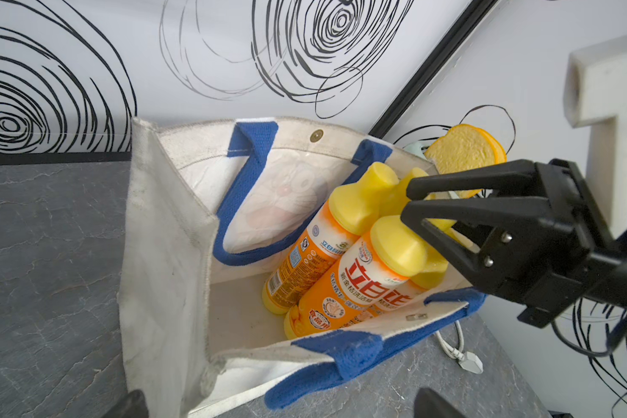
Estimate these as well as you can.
Q1. How far must the jaws travel forward to reach the level of the orange dish soap bottle at [346, 216]?
A1. 7.3 in

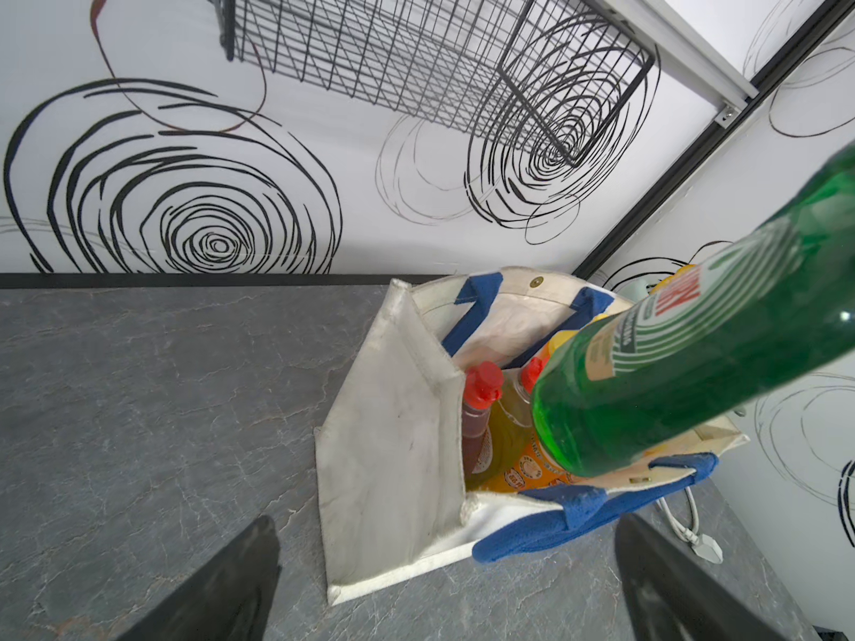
Q2. How far must the jaws travel forward to reach the level of the dark green bottle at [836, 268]?
A2. 1.2 in

